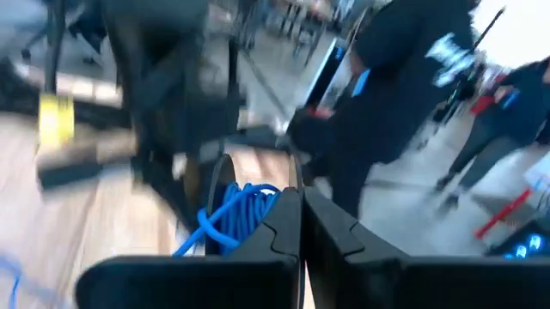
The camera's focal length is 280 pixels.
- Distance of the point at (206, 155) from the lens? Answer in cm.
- 23.3 cm
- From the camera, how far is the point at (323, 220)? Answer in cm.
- 7.5 cm
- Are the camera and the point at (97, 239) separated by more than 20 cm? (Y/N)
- Y
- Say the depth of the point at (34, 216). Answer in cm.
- 35.4 cm
